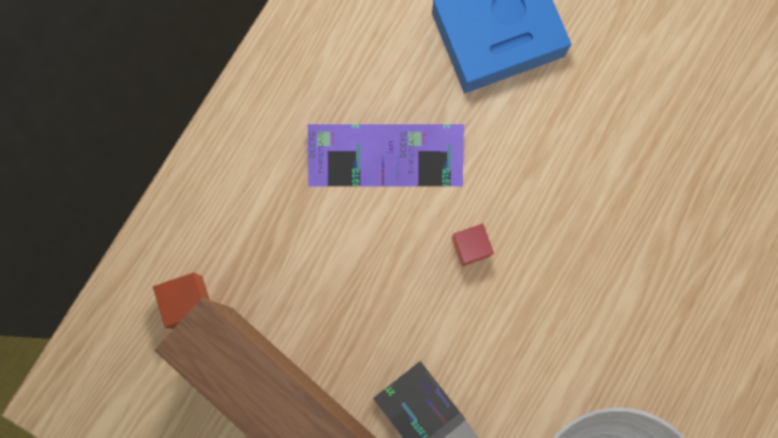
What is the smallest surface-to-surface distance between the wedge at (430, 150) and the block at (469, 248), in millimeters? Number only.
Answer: 46
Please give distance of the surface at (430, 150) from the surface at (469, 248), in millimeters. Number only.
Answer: 111
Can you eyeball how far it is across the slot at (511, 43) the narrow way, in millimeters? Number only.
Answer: 11
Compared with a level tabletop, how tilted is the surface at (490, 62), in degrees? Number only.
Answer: 0
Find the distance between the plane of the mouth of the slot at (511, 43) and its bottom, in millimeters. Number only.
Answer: 7
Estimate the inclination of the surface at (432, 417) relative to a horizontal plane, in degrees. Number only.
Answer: 0
